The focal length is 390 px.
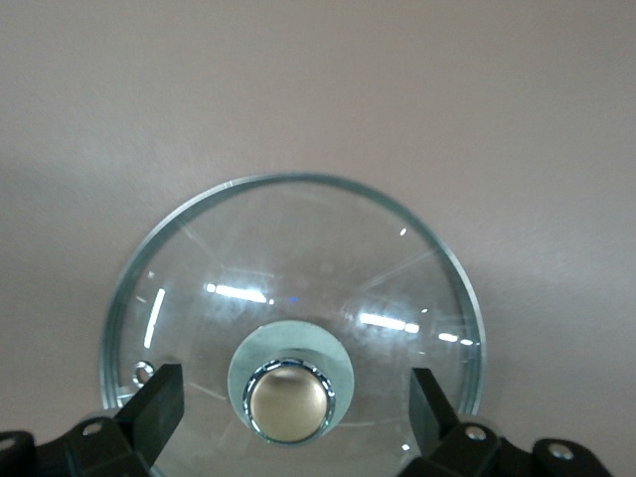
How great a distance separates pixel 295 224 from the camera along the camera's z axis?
24.2cm

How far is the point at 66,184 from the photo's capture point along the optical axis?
23.5 centimetres

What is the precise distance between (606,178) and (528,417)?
166mm

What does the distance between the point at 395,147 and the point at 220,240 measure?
0.125 meters

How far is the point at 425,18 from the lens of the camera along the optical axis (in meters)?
0.242

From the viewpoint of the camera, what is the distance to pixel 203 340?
0.788 ft

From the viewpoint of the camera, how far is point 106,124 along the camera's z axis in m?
0.235

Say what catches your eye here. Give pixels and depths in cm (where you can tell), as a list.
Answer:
- copper knob (288, 400): 17.7 cm
- glass lid (299, 258)

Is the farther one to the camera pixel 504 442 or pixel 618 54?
pixel 618 54

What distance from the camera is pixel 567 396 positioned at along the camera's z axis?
253 millimetres

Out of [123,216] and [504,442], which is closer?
[504,442]

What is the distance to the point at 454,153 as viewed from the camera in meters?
0.245

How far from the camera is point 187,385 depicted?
241 millimetres

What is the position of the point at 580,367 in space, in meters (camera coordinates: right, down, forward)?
(0.172, 0.083, 0.253)

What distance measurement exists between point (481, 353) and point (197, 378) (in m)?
0.182

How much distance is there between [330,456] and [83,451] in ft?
0.609

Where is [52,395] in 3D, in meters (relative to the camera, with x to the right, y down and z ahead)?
(-0.168, 0.095, 0.238)
